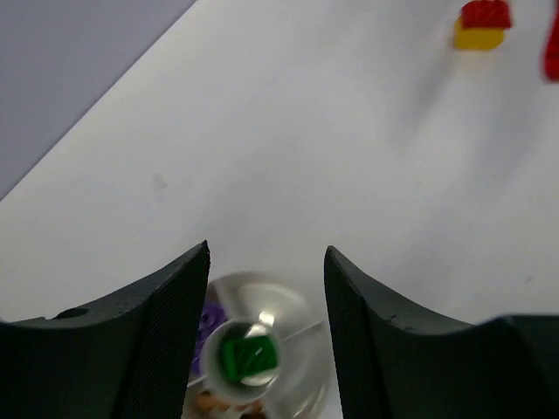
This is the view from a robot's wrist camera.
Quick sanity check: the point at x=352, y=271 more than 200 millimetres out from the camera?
no

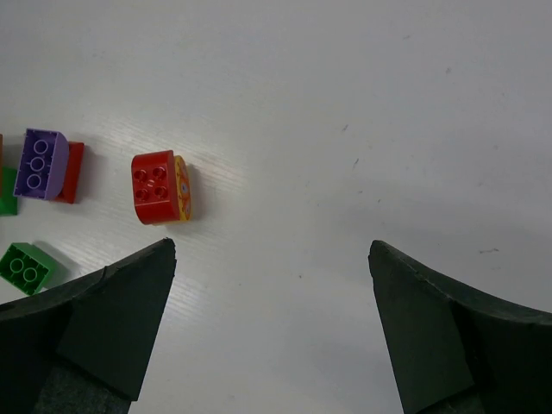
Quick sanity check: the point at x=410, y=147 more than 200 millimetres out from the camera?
yes

